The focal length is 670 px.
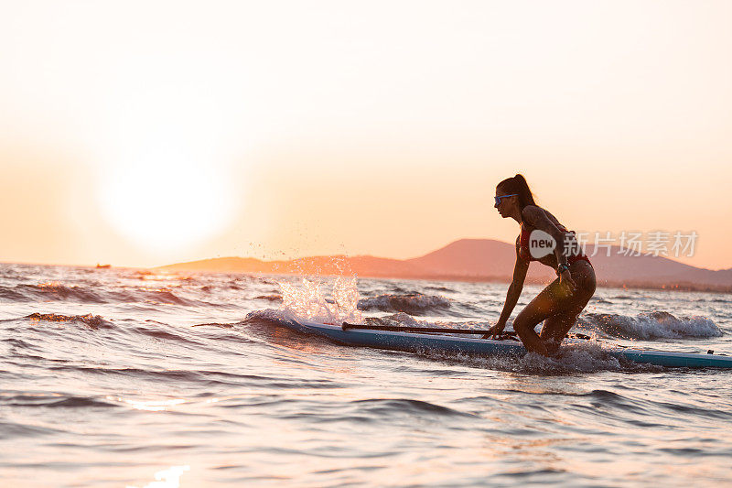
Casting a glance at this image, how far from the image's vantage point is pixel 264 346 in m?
9.10

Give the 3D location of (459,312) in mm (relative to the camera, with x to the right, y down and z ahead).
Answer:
(2765, 2023, 19734)

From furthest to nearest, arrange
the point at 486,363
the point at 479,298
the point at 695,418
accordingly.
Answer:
the point at 479,298
the point at 486,363
the point at 695,418

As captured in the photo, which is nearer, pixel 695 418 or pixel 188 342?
pixel 695 418

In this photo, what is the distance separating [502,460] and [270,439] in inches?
53.7

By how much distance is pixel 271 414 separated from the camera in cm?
468

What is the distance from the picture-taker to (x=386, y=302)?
1977 centimetres

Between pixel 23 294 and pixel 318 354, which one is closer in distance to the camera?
pixel 318 354

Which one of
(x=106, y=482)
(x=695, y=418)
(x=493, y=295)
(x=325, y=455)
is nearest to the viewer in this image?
(x=106, y=482)

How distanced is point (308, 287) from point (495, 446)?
882cm

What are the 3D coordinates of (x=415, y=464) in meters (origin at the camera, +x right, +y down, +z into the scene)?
(0.26, 1.16, 3.53)

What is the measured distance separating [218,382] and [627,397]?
361 cm

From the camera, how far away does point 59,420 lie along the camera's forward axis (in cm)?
423

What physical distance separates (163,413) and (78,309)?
965 centimetres

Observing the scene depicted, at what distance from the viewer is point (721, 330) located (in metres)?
16.4

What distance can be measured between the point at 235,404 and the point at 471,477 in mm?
2232

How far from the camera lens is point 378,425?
4.41m

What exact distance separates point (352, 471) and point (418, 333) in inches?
242

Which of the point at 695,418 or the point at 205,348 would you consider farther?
the point at 205,348

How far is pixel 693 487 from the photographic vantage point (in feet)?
10.8

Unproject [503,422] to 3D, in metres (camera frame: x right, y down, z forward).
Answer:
(0.94, 1.22, 4.58)

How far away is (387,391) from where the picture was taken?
5.69 meters

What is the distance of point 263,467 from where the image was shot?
345 centimetres
